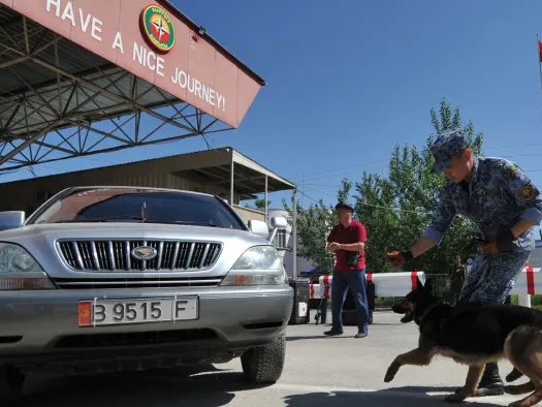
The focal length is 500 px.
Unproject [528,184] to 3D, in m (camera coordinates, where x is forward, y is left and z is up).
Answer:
(2.93, -1.55, 0.12)

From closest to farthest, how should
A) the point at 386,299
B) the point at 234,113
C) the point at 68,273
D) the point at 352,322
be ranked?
the point at 68,273, the point at 352,322, the point at 234,113, the point at 386,299

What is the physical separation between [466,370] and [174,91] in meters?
10.6

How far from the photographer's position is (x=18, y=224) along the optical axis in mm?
3653

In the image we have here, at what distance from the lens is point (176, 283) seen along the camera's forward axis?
9.25 ft

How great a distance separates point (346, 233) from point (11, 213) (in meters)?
3.87

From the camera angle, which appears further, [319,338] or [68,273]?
[319,338]

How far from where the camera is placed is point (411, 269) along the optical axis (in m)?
20.5

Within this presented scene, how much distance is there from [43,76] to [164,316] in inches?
529

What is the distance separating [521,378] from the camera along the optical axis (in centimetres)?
360

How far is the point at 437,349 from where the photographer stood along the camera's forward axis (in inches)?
114

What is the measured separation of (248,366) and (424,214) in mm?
18071

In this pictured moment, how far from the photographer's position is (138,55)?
11.8 m

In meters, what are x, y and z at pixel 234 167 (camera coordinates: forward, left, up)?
(18.01, 1.28, 1.27)

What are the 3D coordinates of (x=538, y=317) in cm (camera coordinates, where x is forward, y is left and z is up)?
(263, -145, -62)

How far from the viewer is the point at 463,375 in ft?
12.4

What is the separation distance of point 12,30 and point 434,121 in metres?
17.4

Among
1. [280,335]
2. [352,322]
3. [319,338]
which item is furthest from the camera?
[352,322]

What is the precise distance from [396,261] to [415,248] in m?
0.21

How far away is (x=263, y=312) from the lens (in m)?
2.96

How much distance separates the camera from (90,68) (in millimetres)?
13390

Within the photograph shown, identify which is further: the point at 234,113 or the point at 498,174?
the point at 234,113
